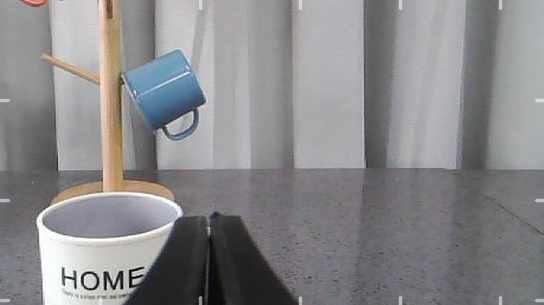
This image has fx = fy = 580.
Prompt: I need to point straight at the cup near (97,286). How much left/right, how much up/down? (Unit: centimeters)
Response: Left 5.3 cm; down 9.8 cm.

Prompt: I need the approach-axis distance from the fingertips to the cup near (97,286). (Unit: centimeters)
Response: 13.0 cm.

